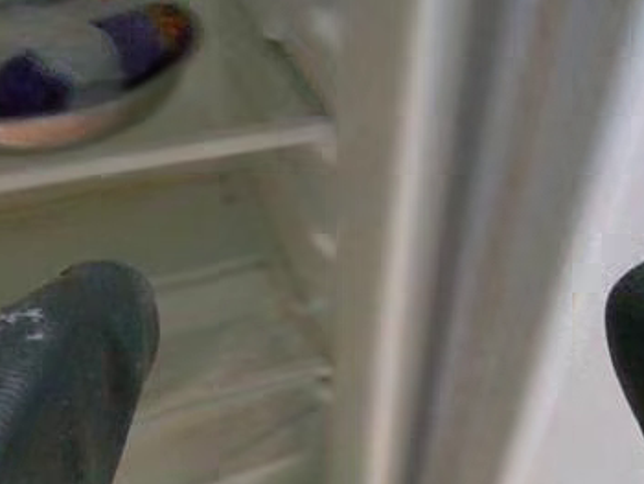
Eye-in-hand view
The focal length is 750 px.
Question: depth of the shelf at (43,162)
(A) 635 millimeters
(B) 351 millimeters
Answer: B

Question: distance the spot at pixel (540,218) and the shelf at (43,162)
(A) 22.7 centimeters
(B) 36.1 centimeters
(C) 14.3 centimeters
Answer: A

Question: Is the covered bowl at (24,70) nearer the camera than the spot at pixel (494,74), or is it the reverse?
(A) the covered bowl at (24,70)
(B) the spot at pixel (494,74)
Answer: B

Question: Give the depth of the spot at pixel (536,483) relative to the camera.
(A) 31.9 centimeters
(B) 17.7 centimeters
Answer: A

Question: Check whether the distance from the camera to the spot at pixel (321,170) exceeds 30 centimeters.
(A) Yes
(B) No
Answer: A

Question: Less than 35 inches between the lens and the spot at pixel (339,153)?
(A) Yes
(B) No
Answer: A

